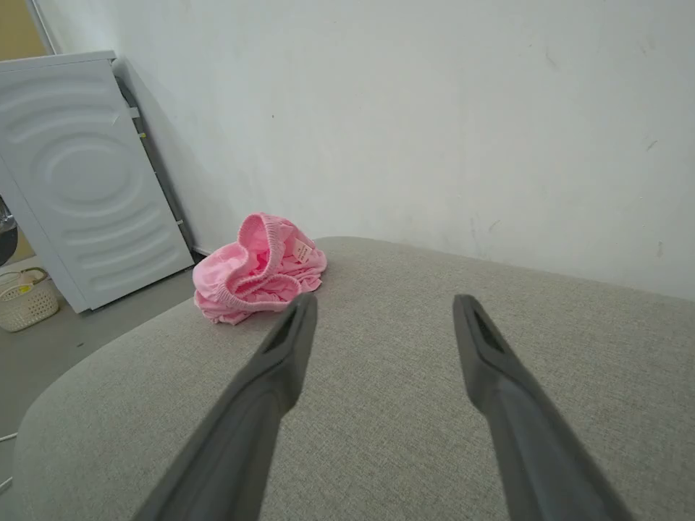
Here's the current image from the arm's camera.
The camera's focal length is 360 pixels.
closer to viewer pixel (586,130) vs pixel (130,88) = pixel (586,130)
foreground pick, pixel (250,42) vs pixel (470,231) = pixel (470,231)
depth reading for pixel (179,93) (cm) = 121.5
d(pixel (689,197), pixel (209,385)) (cm) = 54.5
pixel (586,130) distance from pixel (130,88) (cm) = 172.8
est. distance pixel (470,231) to pixel (179,93) (cm) = 109.6
pixel (689,197) z-depth (cm) = 35.8
